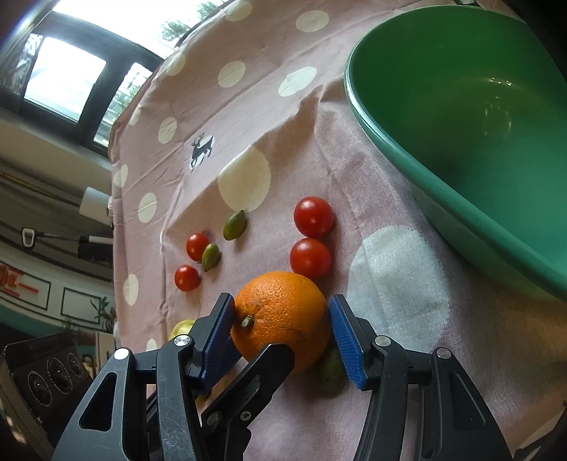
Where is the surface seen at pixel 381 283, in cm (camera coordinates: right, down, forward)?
(5.0, 2.0, 10.0)

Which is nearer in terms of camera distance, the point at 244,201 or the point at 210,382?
the point at 210,382

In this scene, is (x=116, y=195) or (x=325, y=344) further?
(x=116, y=195)

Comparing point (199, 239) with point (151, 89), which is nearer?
point (199, 239)

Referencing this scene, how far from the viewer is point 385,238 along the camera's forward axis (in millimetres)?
101

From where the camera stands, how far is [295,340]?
0.098 metres

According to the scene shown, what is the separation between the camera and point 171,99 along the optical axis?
0.391m

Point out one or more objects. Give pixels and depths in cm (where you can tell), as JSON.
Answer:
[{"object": "small green fruit", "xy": [330, 369], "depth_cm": 11.1}, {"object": "green bowl", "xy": [478, 199]}]

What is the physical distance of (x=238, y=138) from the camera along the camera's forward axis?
0.907ft

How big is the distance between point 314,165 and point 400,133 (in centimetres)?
7.6

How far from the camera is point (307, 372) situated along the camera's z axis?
0.127 metres

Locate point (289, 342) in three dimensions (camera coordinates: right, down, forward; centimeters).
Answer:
(0.4, 4.8, 9.8)

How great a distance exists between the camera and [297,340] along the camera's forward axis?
0.324 ft

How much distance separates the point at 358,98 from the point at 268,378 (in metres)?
0.123

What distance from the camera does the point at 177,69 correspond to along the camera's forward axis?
0.355 m

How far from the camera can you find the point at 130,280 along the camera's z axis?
1.311 ft

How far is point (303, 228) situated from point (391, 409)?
0.398ft

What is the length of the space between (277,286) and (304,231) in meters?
0.050
